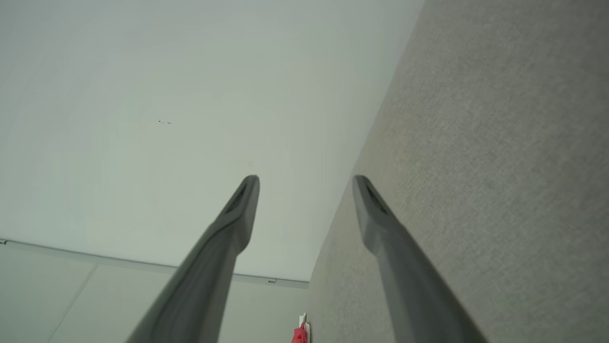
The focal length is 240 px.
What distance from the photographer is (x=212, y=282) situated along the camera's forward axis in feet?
0.214

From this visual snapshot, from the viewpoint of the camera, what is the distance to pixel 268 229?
0.921 m

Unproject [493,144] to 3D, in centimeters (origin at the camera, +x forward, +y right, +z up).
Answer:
(16.5, 13.9, 1.7)

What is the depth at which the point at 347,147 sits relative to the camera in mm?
686

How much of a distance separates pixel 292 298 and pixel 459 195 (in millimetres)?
1094

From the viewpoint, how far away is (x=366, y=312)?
0.304 meters

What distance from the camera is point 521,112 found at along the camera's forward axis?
0.488 ft

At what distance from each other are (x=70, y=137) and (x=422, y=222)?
0.983 metres

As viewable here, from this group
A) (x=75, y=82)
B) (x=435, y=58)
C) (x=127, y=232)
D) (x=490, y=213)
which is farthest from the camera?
(x=127, y=232)

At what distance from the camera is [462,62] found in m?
0.212

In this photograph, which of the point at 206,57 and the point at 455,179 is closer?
the point at 455,179

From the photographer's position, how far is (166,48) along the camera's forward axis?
0.548m

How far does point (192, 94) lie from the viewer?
612 millimetres

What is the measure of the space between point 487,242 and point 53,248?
5.142 feet

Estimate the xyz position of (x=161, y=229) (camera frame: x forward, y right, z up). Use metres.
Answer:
(0.945, -0.585, -0.255)

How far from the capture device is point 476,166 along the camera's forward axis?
0.580 feet

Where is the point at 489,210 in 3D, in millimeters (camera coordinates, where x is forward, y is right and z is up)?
(160, 132, -30)

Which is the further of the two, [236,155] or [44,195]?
[44,195]

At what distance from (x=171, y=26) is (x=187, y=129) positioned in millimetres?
262

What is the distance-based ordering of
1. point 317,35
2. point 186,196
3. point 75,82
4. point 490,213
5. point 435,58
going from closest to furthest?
point 490,213 → point 435,58 → point 317,35 → point 75,82 → point 186,196

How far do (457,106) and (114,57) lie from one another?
742 mm

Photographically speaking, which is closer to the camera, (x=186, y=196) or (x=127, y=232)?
(x=186, y=196)

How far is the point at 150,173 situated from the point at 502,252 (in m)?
0.900
